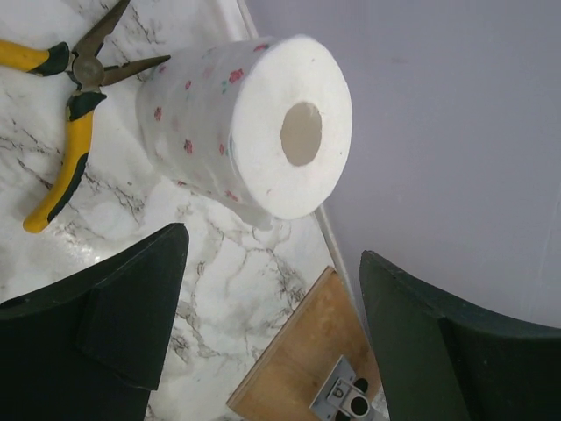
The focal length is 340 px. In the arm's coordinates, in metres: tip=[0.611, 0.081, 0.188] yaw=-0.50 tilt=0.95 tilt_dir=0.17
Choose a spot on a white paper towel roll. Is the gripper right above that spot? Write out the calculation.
White paper towel roll: pixel (246, 120)
Spot straight below the gripper: (114, 190)
Error right in the image ≈ 0.028 m
Error up in the image ≈ 0.054 m
Image right, in the arm's axes = (cos(yaw), sin(yaw)) = (cos(-0.50), sin(-0.50)) = (0.878, -0.479)
Image up, in the arm's axes = (-sin(yaw), cos(yaw)) = (0.479, 0.878)
Move = error right × image right + error up × image up = 0.028 × (0.878, -0.479) + 0.054 × (0.479, 0.878) = (0.050, 0.034) m
New position = tip + move = (0.611, 0.081) + (0.050, 0.034) = (0.661, 0.115) m
Length of the move = √(0.050² + 0.034²) = 0.060 m
Lined up (within 0.02 m)? 0.060 ≥ 0.02, so no
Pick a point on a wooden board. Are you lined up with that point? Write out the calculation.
Wooden board: pixel (324, 331)
Spot straight below the gripper: (114, 190)
Error right in the image ≈ 0.256 m
Error up in the image ≈ -0.269 m
Image right, in the arm's axes = (cos(yaw), sin(yaw)) = (cos(-0.50), sin(-0.50)) = (0.878, -0.479)
Image up, in the arm's axes = (-sin(yaw), cos(yaw)) = (0.479, 0.878)
Move = error right × image right + error up × image up = 0.256 × (0.878, -0.479) + (-0.269) × (0.479, 0.878) = (0.096, -0.359) m
New position = tip + move = (0.611, 0.081) + (0.096, -0.359) = (0.707, -0.278) m
Length of the move = √(0.096² + (-0.359)²) = 0.372 m
Lined up (within 0.02 m)? 0.372 ≥ 0.02, so no
